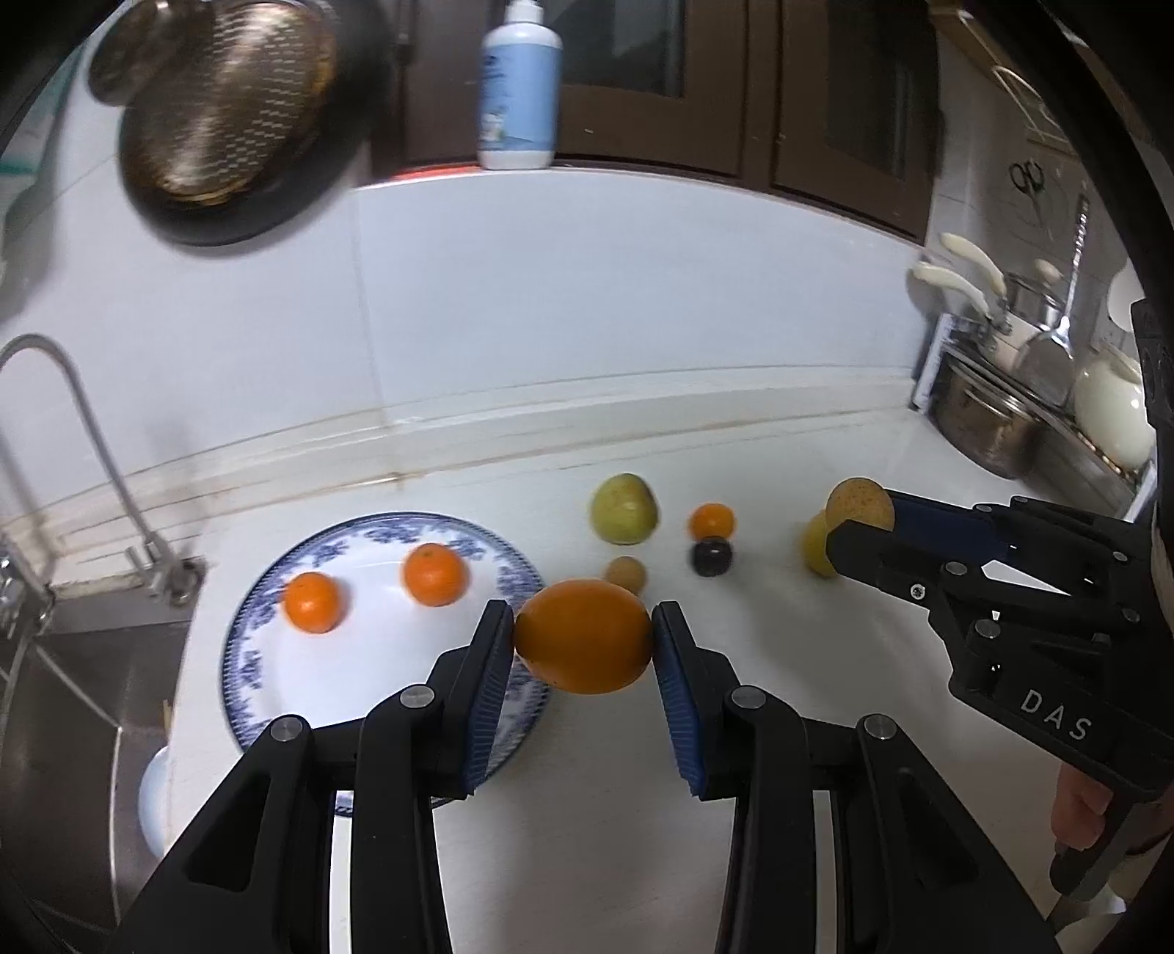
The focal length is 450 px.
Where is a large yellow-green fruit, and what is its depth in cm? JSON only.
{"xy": [625, 514], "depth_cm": 29.9}
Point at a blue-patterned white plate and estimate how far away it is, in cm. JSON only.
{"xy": [389, 641], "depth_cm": 24.7}
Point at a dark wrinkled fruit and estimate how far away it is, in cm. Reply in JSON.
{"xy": [711, 555], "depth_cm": 29.1}
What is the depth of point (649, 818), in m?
0.177
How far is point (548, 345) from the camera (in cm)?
36.6
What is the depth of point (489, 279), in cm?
31.5
